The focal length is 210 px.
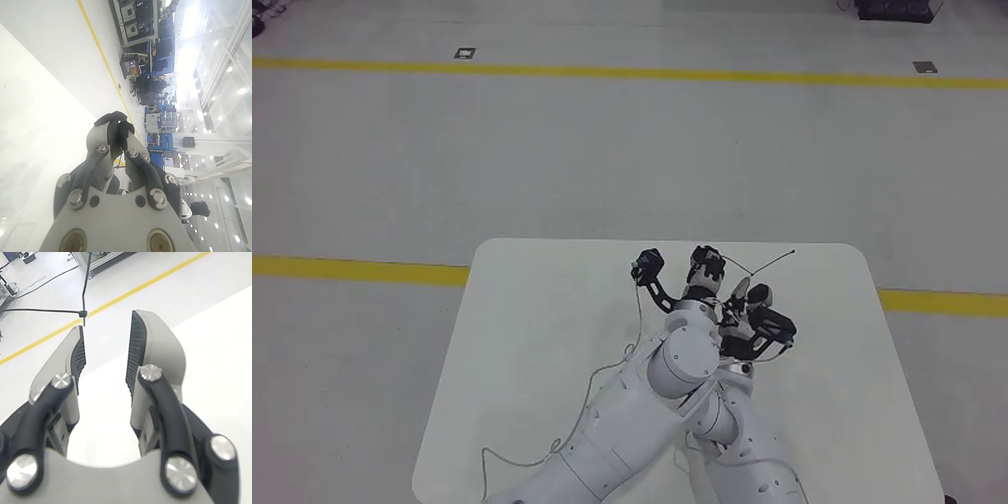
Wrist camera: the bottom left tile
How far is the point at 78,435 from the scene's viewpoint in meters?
0.342

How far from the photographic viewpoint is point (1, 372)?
209.0 centimetres

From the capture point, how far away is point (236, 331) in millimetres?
345

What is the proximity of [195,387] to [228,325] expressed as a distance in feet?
0.438

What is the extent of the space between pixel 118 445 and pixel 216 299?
4.868 feet

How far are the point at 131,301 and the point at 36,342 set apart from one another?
1.153 metres

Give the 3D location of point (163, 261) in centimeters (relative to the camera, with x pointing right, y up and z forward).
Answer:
(44.6, 137.7, 224.5)

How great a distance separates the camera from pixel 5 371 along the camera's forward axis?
2.071 meters

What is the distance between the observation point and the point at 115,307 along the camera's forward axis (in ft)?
6.517

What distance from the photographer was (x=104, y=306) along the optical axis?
209.2 cm

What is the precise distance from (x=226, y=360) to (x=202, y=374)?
0.131ft

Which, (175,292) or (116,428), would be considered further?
(175,292)

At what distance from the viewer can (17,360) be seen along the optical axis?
2.102 m

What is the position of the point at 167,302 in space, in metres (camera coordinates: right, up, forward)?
(0.341, 0.638, 1.682)

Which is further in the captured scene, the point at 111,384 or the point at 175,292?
the point at 175,292

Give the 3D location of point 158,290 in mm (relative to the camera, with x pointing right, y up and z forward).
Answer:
(306, 824, 1860)

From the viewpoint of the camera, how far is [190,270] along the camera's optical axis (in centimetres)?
186.2

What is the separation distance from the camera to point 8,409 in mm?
1641

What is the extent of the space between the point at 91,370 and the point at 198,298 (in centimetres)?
97.4

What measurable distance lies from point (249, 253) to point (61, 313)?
2020 mm
